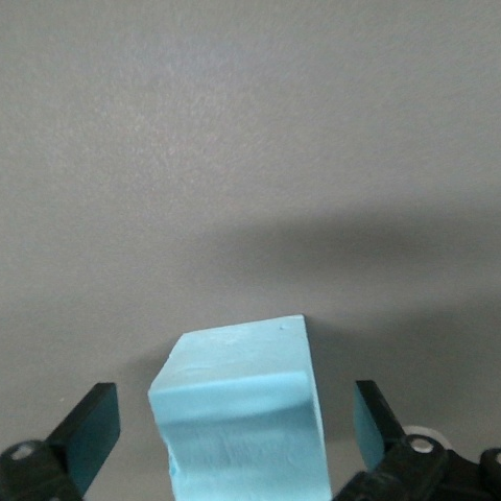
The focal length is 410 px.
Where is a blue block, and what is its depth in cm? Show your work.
Position in the image: (233, 396)
Opposite edges: (160, 432), (318, 406)
Size in the image = sqrt((318 - 160)**2 + (432 - 406)**2) = 160 px
Actual size ~ 5.5 cm
Distance from the camera = focal length * actual size / size in the image = 410 * 5.5 / 160 = 14.1 cm
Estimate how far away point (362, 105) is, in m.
0.182
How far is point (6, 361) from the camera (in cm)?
21.1
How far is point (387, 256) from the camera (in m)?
0.192
